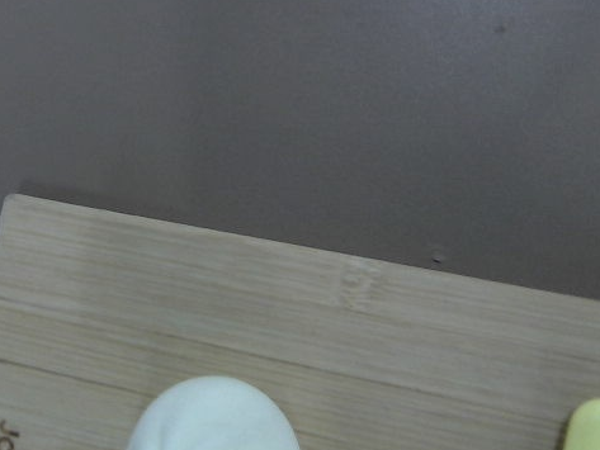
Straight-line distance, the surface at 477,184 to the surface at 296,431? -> 11.5 centimetres
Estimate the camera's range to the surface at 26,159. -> 24.6 centimetres
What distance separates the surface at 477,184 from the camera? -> 23.3 centimetres
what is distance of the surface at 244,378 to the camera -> 21.6 centimetres
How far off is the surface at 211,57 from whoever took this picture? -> 24.4 centimetres
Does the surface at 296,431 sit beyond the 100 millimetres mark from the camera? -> yes
